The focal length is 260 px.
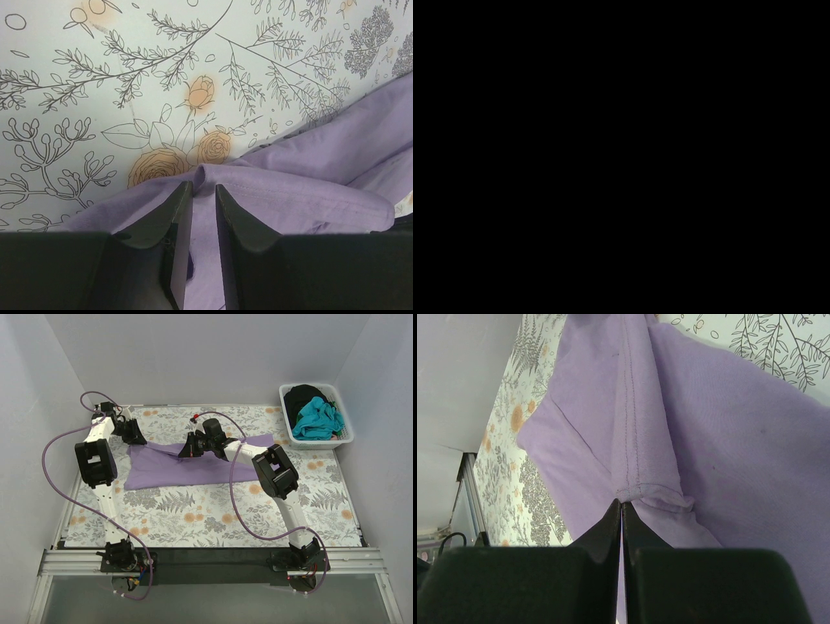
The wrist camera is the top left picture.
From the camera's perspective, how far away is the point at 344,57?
22.1 cm

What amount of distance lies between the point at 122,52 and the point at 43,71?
35mm

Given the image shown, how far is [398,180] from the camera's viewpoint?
37.8cm

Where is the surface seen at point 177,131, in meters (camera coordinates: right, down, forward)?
(-0.017, -0.014, 0.155)

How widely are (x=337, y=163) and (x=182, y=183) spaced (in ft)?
0.59

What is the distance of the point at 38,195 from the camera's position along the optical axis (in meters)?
0.12

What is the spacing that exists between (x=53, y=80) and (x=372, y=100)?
0.27 metres

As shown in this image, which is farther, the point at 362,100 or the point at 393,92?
the point at 393,92

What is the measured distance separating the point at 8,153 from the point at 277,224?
0.627 feet

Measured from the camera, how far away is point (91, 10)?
111 mm

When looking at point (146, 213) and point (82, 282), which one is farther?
point (146, 213)

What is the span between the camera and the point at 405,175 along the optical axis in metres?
0.39

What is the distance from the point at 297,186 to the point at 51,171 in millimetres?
149

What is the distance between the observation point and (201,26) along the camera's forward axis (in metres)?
0.14

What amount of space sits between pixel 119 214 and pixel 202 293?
0.10 meters

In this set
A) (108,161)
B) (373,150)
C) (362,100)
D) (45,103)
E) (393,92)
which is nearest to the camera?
(45,103)

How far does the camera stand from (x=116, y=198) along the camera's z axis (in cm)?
13.9

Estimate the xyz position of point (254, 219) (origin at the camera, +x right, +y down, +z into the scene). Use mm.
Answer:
(17, 23, 92)

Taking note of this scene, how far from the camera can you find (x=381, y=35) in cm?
24.3

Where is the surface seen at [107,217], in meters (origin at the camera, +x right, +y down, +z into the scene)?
(-0.051, 0.032, 0.134)

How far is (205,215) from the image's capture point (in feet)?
0.56

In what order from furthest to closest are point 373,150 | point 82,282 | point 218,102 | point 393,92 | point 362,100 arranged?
1. point 373,150
2. point 393,92
3. point 362,100
4. point 218,102
5. point 82,282

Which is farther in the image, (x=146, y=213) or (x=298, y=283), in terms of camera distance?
(x=146, y=213)
